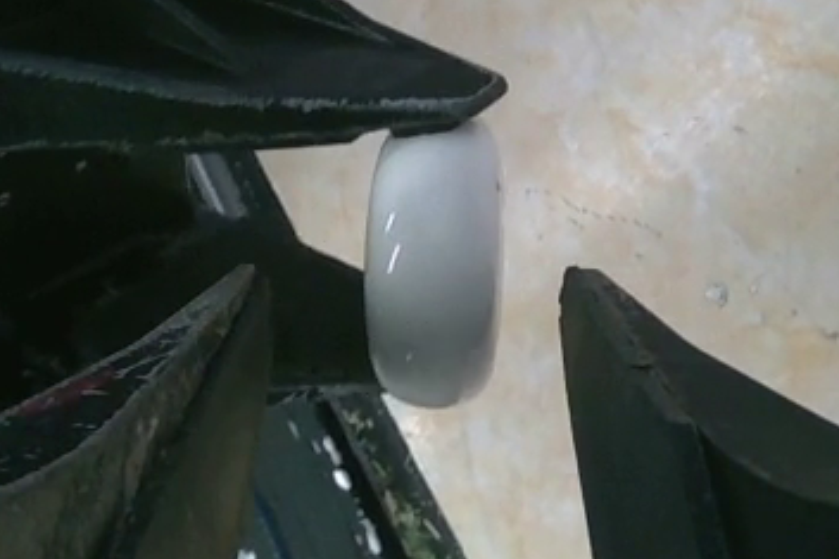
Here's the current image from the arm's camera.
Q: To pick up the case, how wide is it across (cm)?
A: 2.1 cm.
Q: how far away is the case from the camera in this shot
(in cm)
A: 13.6 cm.
